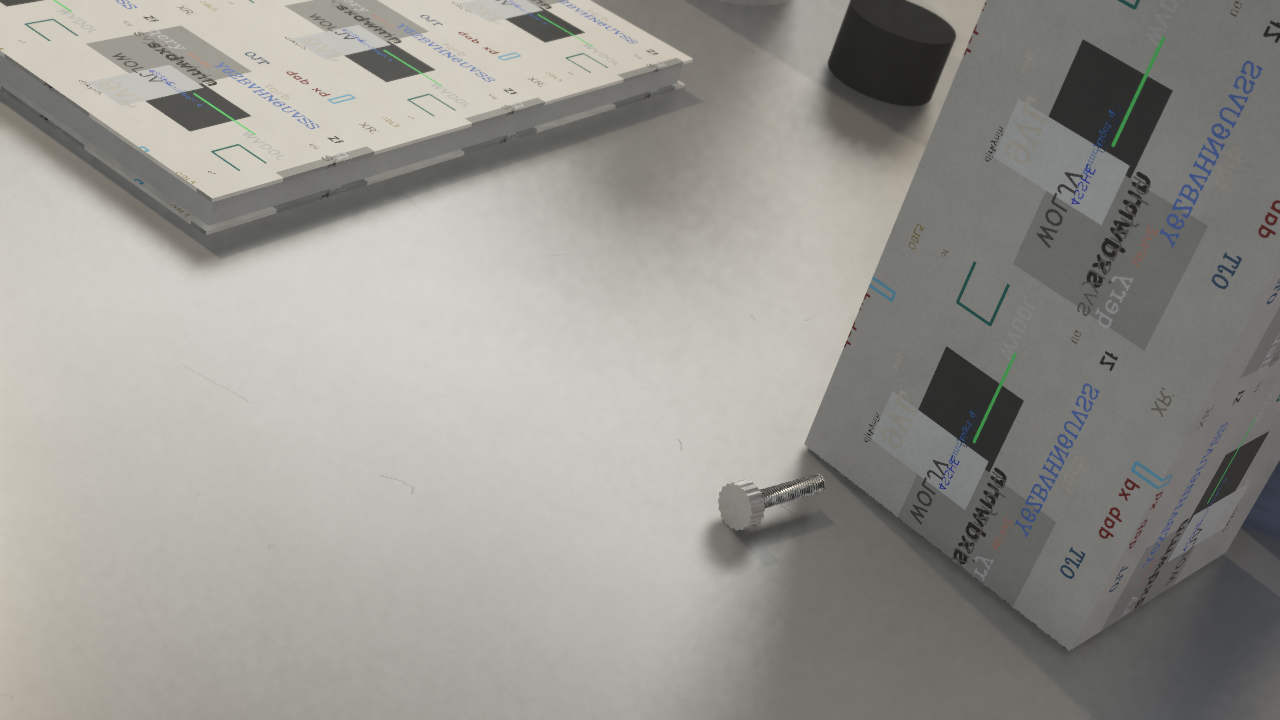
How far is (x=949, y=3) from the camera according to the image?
67.7cm

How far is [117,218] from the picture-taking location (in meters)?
0.395

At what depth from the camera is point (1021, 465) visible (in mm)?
360

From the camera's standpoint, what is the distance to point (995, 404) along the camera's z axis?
361 millimetres

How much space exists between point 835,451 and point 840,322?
65 mm

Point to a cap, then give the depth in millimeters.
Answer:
[891,50], 568 millimeters

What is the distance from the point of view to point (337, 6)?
0.496 metres

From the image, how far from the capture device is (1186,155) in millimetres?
322

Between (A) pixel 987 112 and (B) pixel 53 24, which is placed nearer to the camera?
(A) pixel 987 112

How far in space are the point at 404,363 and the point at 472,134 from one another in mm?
104

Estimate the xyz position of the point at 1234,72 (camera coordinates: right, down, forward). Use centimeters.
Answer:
(10.1, -4.9, 31.3)

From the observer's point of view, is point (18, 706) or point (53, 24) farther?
point (53, 24)

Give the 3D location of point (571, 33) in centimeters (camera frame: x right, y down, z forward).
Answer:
(-2.0, -9.3, 52.7)

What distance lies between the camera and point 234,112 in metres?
0.430

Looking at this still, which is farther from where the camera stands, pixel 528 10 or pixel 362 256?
pixel 528 10

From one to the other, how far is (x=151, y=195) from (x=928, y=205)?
170mm

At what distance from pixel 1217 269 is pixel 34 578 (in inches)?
8.16

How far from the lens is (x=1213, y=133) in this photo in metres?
0.318
